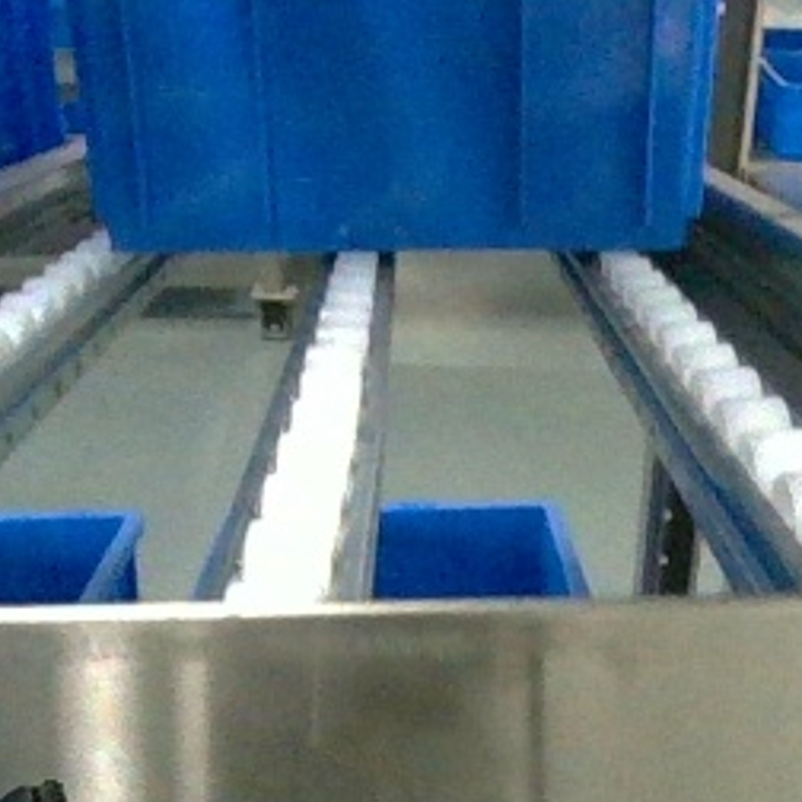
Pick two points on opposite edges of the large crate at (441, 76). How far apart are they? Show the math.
Real size ~ 32.1 cm
Edge pixels: (82, 80), (712, 74)
Size in the image = sqrt((712 - 82)**2 + (80 - 74)**2) = 630 px
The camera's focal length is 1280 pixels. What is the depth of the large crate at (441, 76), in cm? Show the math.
Depth = focal length * real size / size in the image = 1280 * 32.1 / 630 = 65.2 cm
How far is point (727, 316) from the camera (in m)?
0.638
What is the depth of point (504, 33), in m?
0.636
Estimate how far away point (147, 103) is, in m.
0.656
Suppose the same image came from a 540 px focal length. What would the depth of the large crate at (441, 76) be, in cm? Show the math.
Depth = focal length * real size / size in the image = 540 * 32.1 / 630 = 27.5 cm
